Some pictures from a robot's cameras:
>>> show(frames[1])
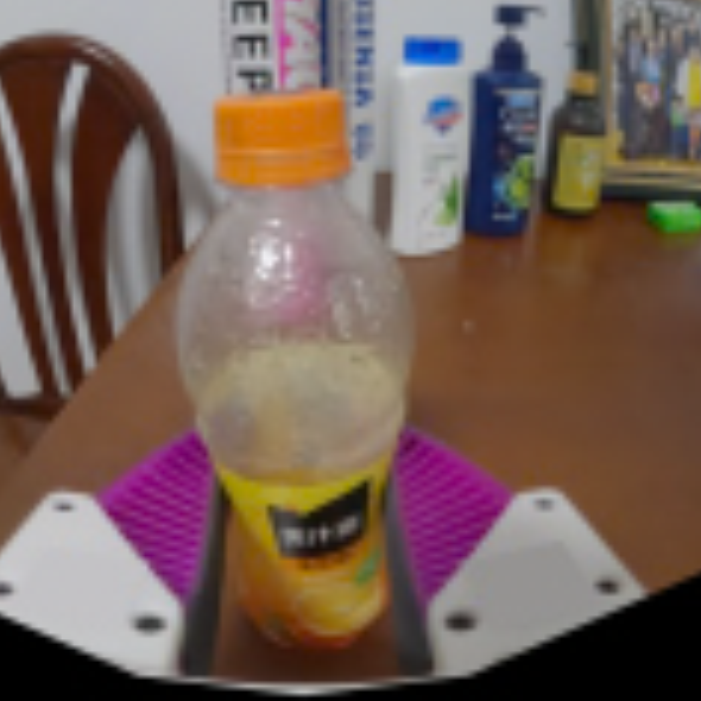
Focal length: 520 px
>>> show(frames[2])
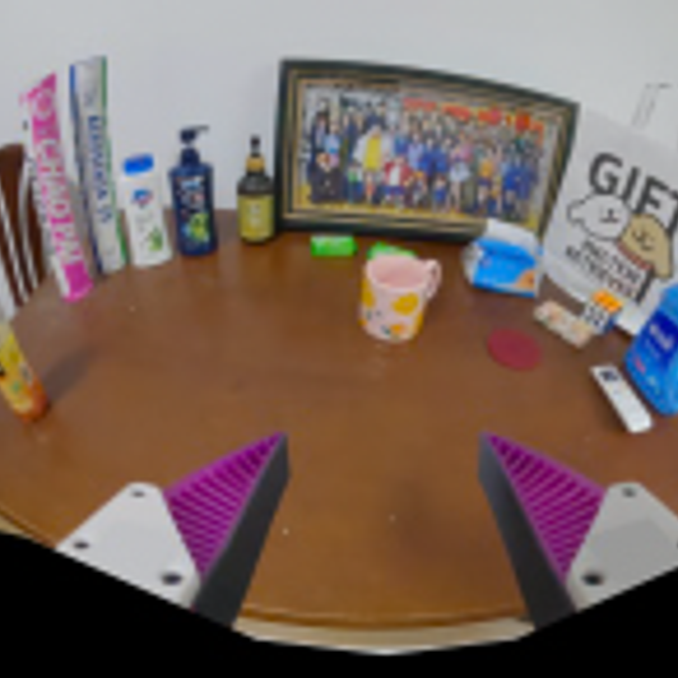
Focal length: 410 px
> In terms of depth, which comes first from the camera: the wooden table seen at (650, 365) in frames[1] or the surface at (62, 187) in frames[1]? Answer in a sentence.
Comparing the wooden table seen at (650, 365) in frames[1] and the surface at (62, 187) in frames[1], the smaller distance from the camera belongs to the wooden table seen at (650, 365) in frames[1].
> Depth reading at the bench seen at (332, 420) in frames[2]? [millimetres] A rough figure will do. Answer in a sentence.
The scene depth at the bench seen at (332, 420) in frames[2] is 490 mm.
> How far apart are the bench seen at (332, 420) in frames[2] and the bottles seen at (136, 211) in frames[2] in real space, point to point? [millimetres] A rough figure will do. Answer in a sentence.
distance from the bench seen at (332, 420) in frames[2] to the bottles seen at (136, 211) in frames[2] is roughly 490 mm
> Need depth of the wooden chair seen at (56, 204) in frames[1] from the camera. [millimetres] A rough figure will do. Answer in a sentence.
From where the picture was taken, the wooden chair seen at (56, 204) in frames[1] is about 637 mm away.
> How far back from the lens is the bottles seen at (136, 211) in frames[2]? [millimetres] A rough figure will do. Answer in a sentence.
The distance between the lens and the bottles seen at (136, 211) in frames[2] is 627 mm.
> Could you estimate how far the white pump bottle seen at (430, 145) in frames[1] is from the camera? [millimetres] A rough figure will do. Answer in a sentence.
Looking through the camera, the white pump bottle seen at (430, 145) in frames[1] is about 439 mm away.
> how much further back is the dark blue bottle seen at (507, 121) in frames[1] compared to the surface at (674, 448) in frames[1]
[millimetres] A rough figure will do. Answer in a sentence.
With the surface at (674, 448) in frames[1] set to zero depth, the dark blue bottle seen at (507, 121) in frames[1] sits at 171 mm.
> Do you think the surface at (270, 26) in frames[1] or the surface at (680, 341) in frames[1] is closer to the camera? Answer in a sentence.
Of the surface at (270, 26) in frames[1] and the surface at (680, 341) in frames[1], the lower depth value goes to the surface at (270, 26) in frames[1].
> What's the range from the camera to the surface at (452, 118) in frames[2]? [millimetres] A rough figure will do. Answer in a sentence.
The distance between the camera and the surface at (452, 118) in frames[2] comes out to 693 mm.
